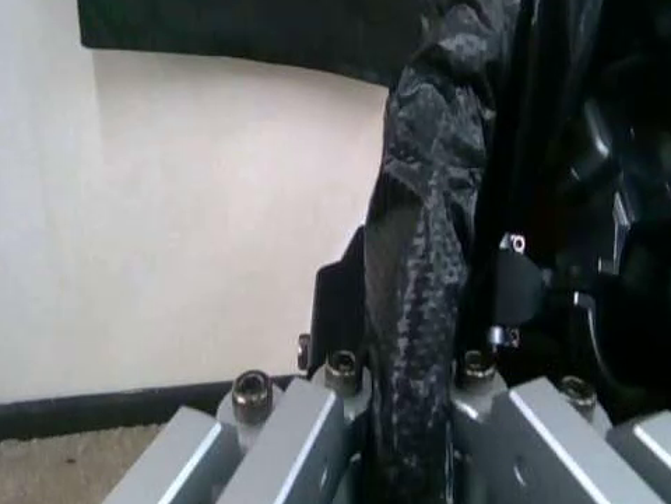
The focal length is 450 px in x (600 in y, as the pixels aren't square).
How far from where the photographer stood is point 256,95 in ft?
1.475

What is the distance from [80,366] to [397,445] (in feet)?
1.859

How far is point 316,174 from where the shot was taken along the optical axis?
0.516 m

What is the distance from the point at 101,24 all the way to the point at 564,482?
15.11 inches

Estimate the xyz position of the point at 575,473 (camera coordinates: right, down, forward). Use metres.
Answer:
(0.035, 0.025, 0.066)

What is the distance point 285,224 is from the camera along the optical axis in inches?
21.21

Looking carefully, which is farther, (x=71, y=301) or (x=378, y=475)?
(x=71, y=301)

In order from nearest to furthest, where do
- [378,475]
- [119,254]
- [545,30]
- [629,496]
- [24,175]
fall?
[629,496] → [378,475] → [545,30] → [24,175] → [119,254]

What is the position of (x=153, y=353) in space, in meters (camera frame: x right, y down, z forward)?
(-0.230, 0.096, 0.574)

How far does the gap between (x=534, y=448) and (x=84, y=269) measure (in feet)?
1.672

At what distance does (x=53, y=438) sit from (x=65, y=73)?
37.6 centimetres

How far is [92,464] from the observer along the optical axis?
57.7cm

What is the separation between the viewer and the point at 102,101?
408mm

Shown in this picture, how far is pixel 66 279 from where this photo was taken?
19.11 inches

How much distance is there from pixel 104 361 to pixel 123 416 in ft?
0.263

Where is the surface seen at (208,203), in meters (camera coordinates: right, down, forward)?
(-0.137, -0.039, 0.494)

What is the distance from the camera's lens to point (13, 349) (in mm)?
507

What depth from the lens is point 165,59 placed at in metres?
0.407

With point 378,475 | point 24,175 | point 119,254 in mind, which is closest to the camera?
point 378,475

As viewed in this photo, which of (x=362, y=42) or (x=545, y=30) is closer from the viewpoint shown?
(x=545, y=30)

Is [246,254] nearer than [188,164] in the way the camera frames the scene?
No

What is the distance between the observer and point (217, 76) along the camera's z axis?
16.88 inches

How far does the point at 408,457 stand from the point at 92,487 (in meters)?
0.597
